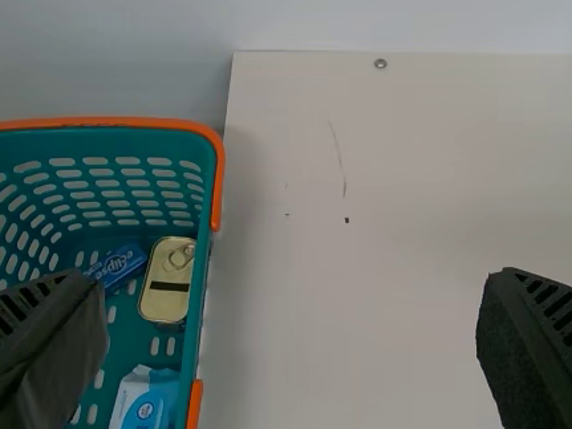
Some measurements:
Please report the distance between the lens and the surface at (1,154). From where the picture was taken, the surface at (1,154) is about 53.5 centimetres away.
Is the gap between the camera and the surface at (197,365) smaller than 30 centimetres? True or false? False
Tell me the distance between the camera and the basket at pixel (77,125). From the lens, the basket at pixel (77,125) is about 52.3 centimetres away.
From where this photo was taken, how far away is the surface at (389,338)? The camera sees the surface at (389,338) at a depth of 44.2 centimetres.
